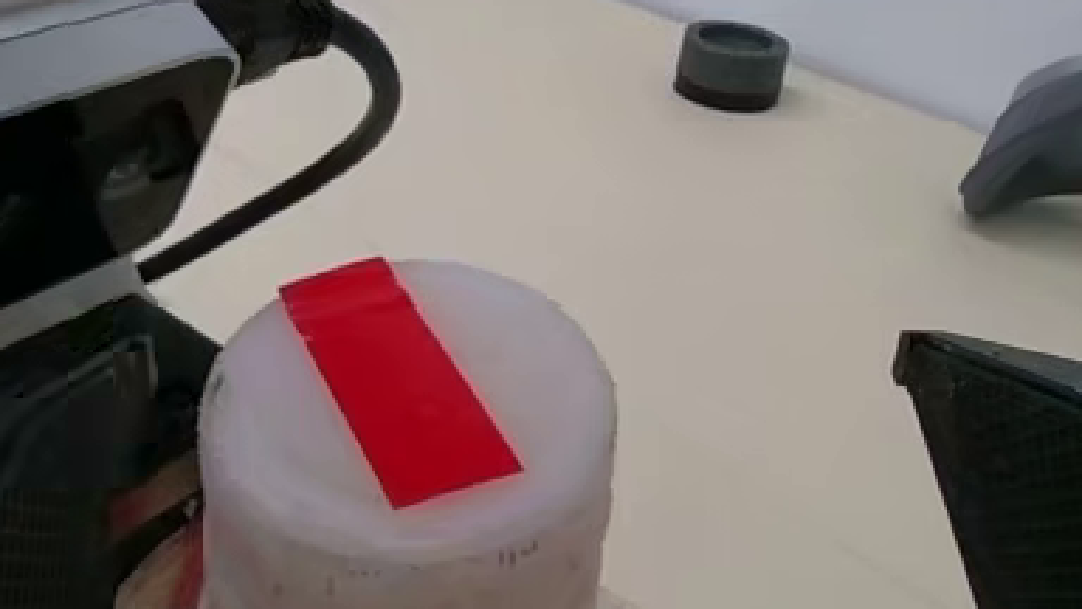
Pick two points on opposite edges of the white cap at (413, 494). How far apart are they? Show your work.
Real span ~ 3.6 cm
Endpoints: (207, 494), (610, 494)
Span in pixels = 610 - 207 = 403 px
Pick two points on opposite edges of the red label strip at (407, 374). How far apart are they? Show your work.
Real span ~ 1.2 cm
Endpoints: (342, 411), (446, 354)
Span in pixels = sqrt((446 - 342)**2 + (411 - 354)**2) = 119 px
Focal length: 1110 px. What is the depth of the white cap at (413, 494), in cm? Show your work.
Depth = focal length * real span / span in pixels = 1110 * 3.6 / 403 = 9.9 cm
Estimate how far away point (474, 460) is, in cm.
9.6
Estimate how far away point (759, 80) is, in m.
0.644
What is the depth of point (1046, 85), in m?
0.505
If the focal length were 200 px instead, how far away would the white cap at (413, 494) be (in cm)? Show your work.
Depth = focal length * real span / span in pixels = 200 * 3.6 / 403 = 1.8 cm
